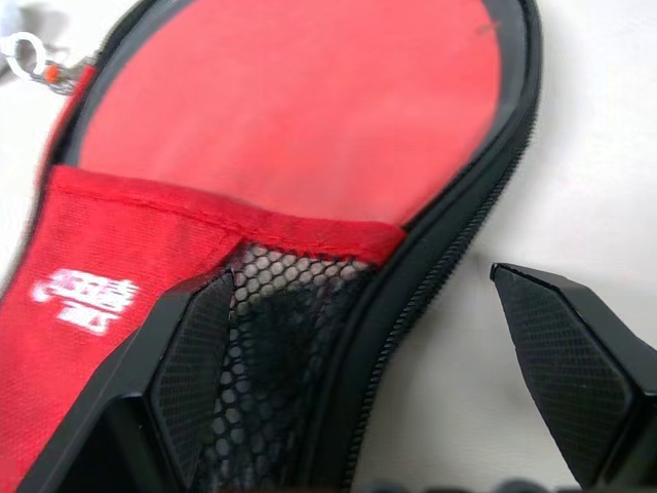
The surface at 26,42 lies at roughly 22.1 cm from the camera.
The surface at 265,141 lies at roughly 12.7 cm from the camera.
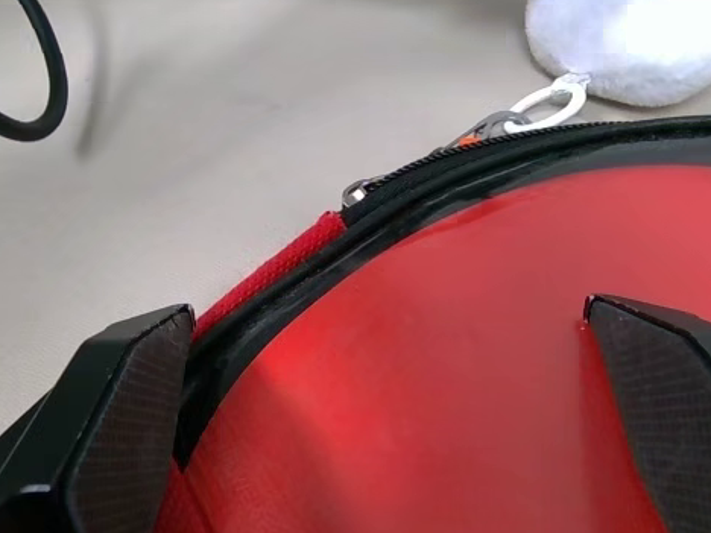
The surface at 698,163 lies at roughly 12.8 cm from the camera.
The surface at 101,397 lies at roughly 6.6 cm from the camera.
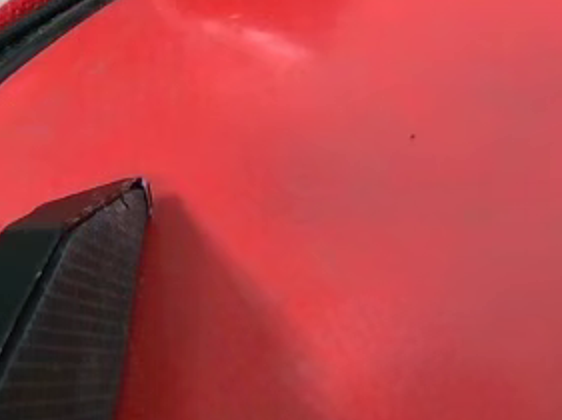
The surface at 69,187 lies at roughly 10.8 cm from the camera.
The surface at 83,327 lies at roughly 8.1 cm from the camera.
